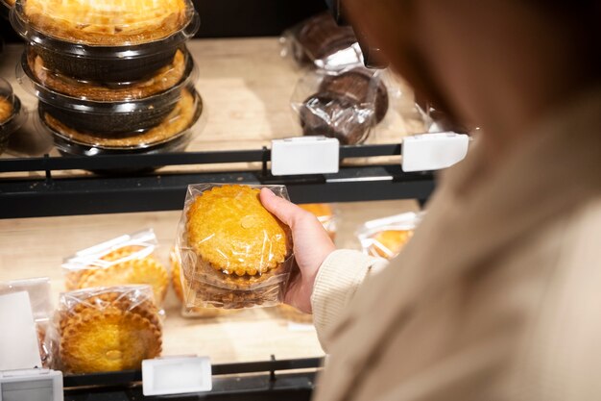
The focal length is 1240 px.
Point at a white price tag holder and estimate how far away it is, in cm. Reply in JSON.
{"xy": [176, 375], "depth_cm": 132.2}
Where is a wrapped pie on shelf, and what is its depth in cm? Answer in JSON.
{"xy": [232, 247], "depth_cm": 119.5}
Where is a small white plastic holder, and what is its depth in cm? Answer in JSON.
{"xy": [433, 151], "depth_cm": 129.5}
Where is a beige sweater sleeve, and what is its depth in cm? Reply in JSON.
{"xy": [339, 286], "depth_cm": 115.5}
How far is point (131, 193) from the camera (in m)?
1.261
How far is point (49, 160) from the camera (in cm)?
123.3
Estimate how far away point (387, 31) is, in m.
0.733
